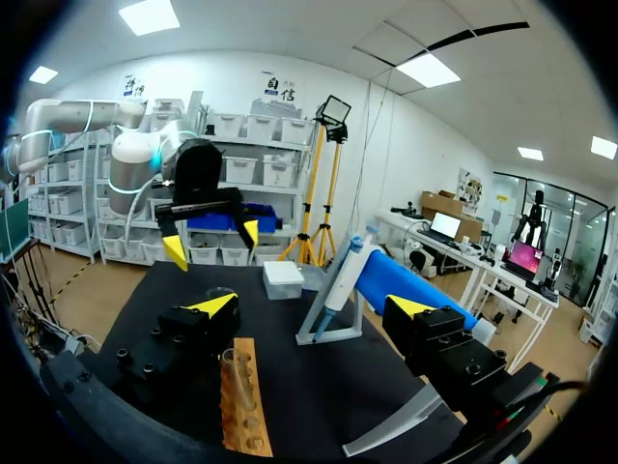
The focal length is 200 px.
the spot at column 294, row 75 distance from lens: 2.0 m
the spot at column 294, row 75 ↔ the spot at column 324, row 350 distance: 2.7 m
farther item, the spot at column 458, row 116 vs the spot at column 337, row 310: the spot at column 458, row 116
